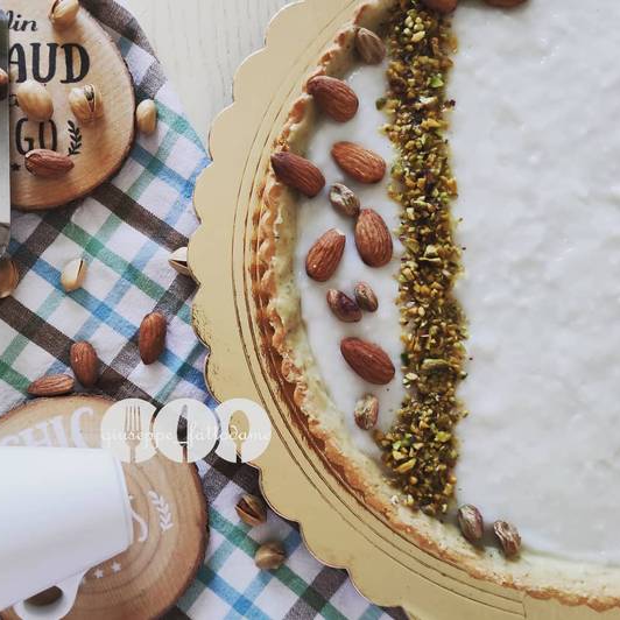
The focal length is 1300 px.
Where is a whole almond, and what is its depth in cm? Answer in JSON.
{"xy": [373, 239], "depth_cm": 50.6}
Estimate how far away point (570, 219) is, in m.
0.519
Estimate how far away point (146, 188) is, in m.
0.555
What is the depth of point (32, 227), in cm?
55.5
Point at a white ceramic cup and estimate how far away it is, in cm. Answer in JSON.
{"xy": [44, 520], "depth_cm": 48.3}
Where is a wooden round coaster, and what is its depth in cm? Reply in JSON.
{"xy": [150, 509], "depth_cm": 54.0}
